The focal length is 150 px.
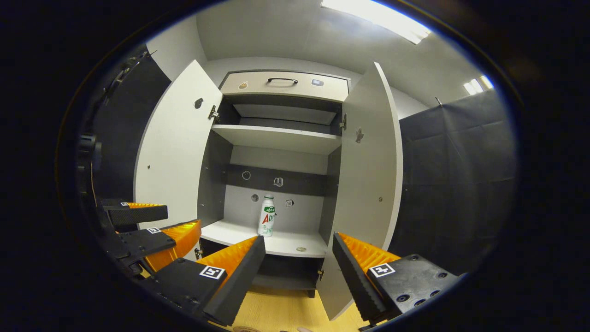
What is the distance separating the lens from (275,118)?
69.3cm

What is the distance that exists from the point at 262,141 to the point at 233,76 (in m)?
0.358

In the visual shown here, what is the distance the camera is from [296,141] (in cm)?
53.4

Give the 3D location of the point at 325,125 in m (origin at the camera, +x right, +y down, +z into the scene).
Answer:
(0.152, -0.260, 0.715)

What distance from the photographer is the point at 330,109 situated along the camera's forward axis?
52.3 cm

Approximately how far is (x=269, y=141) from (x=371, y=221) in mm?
482

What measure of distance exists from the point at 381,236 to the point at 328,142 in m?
0.397

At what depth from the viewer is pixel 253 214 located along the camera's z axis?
2.104 feet

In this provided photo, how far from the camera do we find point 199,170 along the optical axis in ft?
1.358

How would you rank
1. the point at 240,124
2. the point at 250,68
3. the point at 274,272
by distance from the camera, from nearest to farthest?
1. the point at 274,272
2. the point at 240,124
3. the point at 250,68

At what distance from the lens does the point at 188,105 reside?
0.285 meters

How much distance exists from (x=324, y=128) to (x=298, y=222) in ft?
1.780

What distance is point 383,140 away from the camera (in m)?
0.224

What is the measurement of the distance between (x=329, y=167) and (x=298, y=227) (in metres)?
0.348

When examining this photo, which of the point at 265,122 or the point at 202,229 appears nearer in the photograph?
the point at 202,229

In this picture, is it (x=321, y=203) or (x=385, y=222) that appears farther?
(x=321, y=203)

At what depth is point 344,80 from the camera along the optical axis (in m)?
0.471

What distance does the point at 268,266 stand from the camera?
56.7 centimetres

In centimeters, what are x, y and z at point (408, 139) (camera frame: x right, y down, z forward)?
(90.4, -27.7, 91.1)

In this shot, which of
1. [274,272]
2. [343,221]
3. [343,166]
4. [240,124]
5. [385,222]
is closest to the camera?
[385,222]

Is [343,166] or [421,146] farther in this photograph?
[421,146]

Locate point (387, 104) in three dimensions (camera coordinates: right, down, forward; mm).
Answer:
(165, -133, 204)

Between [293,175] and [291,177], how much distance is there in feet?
0.042
